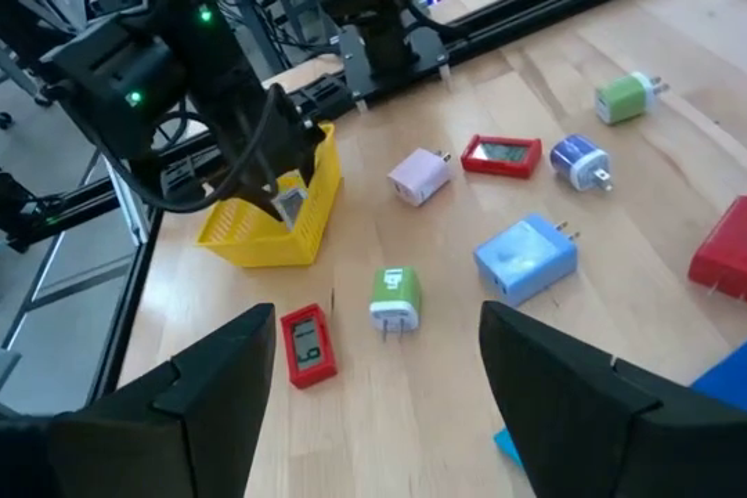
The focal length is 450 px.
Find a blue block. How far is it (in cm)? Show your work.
Position in the image: (527, 256)
Edges: (508, 229), (544, 288)
Size in the image = √((544 − 508)² + (288 − 229)²) = 69 px
Real size ≈ 4.9 cm
Depth = focal length × real size ÷ size in the image = 450 × 4.9 ÷ 69 = 32.0 cm
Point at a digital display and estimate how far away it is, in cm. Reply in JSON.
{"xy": [306, 340], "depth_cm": 36.1}
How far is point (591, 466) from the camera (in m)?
0.067
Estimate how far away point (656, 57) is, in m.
0.421
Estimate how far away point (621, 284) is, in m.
0.302
